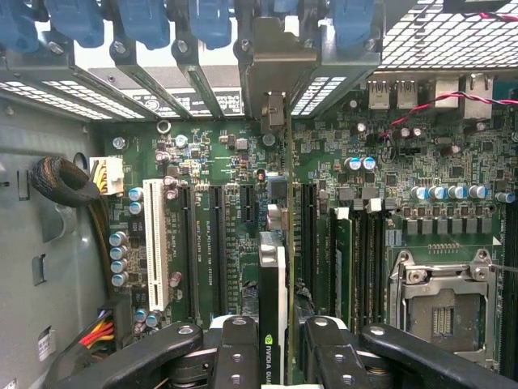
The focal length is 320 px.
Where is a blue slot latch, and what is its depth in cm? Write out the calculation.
Location: (209, 19)
Edge pixels: (189, 25), (231, 25)
Apparent size = 231 - 189 = 42 px
Actual size ≈ 1.2 cm
Depth = focal length · actual size / apparent size = 320 · 1.2 / 42 = 9.1 cm
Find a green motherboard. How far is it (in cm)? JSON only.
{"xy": [380, 203], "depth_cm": 20.0}
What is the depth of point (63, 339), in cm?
17.5
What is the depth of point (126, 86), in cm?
13.1
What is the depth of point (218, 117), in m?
0.206
